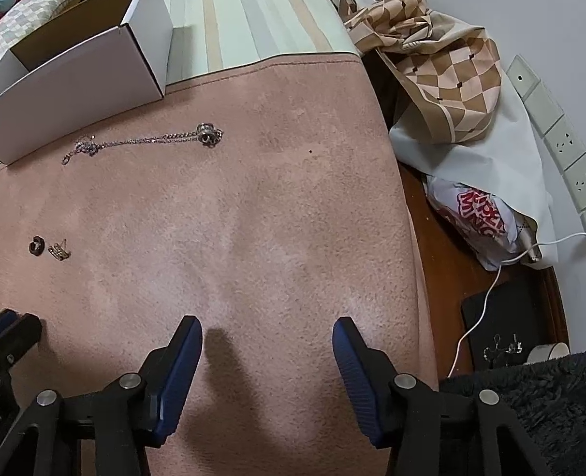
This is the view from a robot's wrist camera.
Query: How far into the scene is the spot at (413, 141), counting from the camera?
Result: ~58.2cm
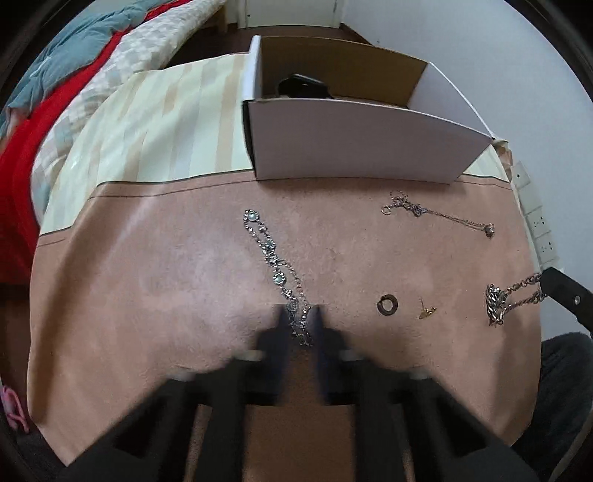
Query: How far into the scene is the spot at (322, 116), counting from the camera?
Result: ~10.3cm
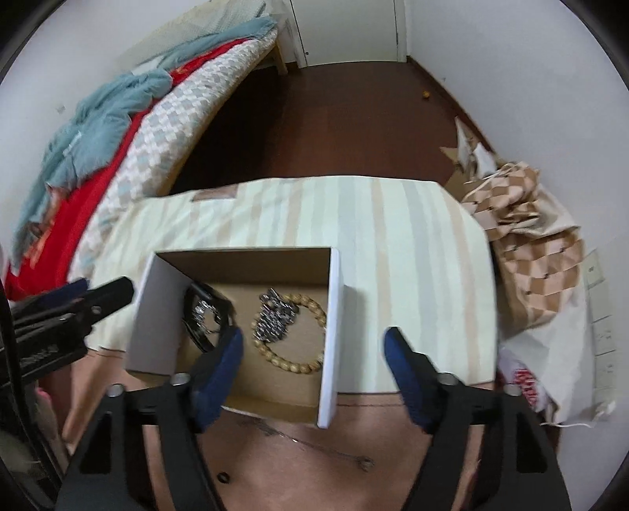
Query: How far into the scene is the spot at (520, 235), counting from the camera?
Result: ~44.5cm
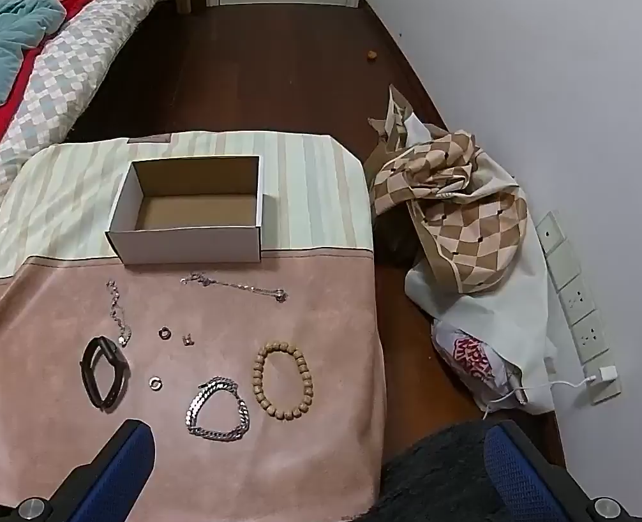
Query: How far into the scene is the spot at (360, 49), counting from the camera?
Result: ~177.4cm
